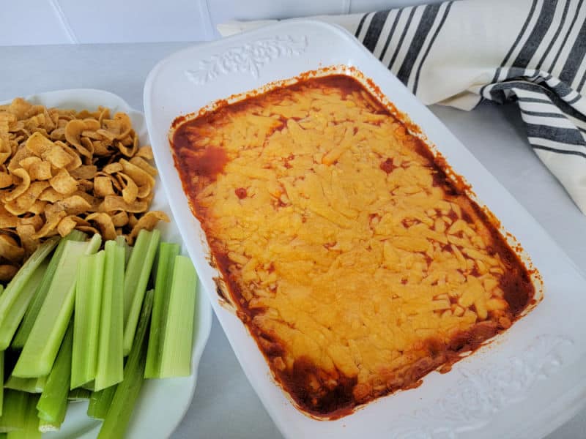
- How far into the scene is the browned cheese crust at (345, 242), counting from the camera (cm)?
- The browned cheese crust at (345, 242) sits about 43.9 centimeters away.
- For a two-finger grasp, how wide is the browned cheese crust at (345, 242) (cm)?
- Best guess: 17.8 centimeters.
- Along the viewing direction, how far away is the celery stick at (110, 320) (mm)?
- It's about 402 millimeters away.
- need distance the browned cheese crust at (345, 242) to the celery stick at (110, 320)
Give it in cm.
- Around 16.6 centimeters.
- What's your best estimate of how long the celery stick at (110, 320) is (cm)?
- Around 9.2 centimeters, longest side.
